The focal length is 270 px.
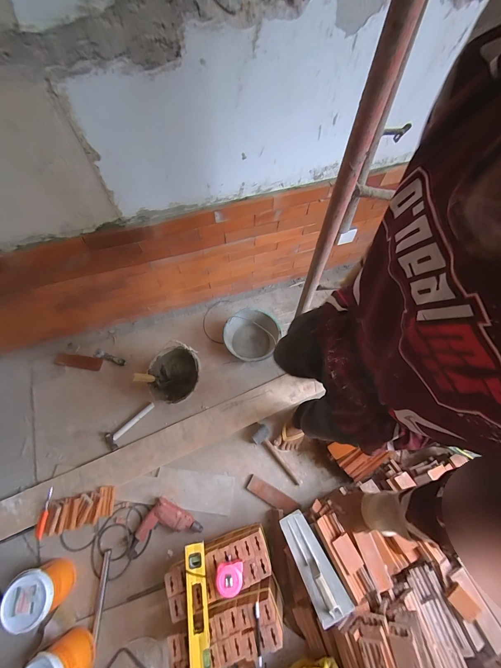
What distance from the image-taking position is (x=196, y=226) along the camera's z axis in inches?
40.62

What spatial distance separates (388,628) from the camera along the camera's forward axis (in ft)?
2.691

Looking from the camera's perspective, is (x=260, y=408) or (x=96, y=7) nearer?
(x=96, y=7)

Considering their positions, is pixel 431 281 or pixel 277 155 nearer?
pixel 431 281

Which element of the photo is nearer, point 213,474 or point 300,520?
point 300,520

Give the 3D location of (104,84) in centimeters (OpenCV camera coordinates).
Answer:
(-33.2, -56.8, 62.0)

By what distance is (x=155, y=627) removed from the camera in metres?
1.019

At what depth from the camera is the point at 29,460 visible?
122.7 cm

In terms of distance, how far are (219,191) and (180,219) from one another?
0.173 metres

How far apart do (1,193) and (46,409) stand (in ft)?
3.154

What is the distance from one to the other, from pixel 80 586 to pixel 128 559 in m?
0.182

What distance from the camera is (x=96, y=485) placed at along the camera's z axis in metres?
1.170

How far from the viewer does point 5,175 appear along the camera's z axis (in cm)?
73.4

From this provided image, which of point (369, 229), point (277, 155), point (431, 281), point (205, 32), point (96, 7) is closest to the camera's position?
point (431, 281)

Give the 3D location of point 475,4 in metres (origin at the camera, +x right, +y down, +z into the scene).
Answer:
(0.571, -0.836, 0.691)

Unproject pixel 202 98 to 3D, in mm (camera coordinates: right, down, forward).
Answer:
(-124, -607, 703)

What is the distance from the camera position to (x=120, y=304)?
51.65 inches

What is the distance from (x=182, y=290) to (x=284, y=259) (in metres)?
0.540

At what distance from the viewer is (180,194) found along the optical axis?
93.7cm

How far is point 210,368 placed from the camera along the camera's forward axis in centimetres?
139.2

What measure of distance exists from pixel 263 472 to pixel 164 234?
1.081 meters

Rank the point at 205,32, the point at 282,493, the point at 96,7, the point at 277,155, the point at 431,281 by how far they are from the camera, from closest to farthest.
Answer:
the point at 431,281
the point at 96,7
the point at 205,32
the point at 277,155
the point at 282,493

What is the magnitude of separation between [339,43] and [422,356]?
34.74 inches
